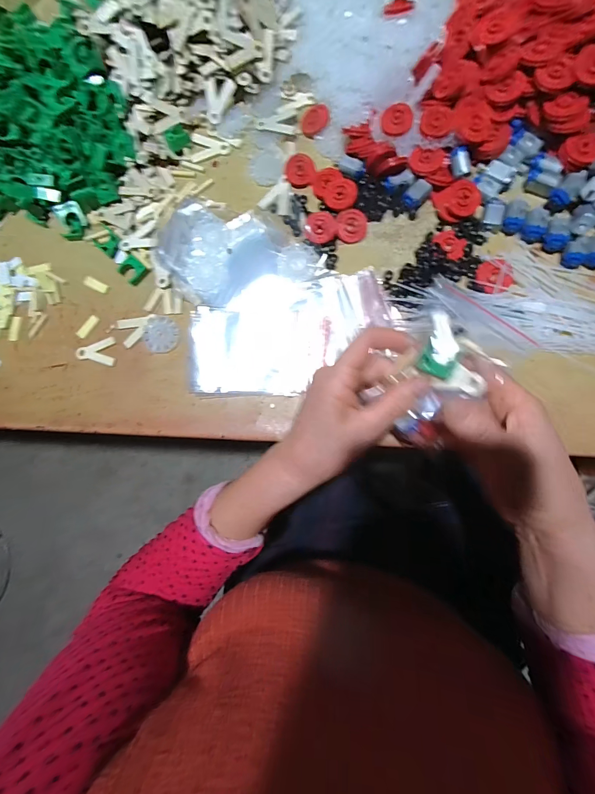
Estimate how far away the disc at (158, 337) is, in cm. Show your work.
Opposite edges: (159, 315), (159, 354)
Real span: about 4.1 cm
Span in the image = 354 - 315 = 39 px
Focal length: about 350 px
Distance from the camera = focal length * real span / span in the image = 350 * 4.1 / 39 = 36.8 cm
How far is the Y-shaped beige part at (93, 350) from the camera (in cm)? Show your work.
Opposite edges: (76, 358), (115, 358)
Real span: about 4.2 cm
Span in the image = 115 - 76 = 39 px
Distance from the camera = focal length * real span / span in the image = 350 * 4.2 / 39 = 37.7 cm
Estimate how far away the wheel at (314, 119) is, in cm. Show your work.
Opposite edges: (313, 105), (313, 138)
Real span: about 3.6 cm
Span in the image = 138 - 105 = 33 px
Distance from the camera = focal length * real span / span in the image = 350 * 3.6 / 33 = 38.2 cm
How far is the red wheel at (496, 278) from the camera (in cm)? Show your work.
Opposite edges: (474, 280), (514, 280)
Real span: about 3.9 cm
Span in the image = 514 - 474 = 40 px
Distance from the camera = focal length * real span / span in the image = 350 * 3.9 / 40 = 34.1 cm
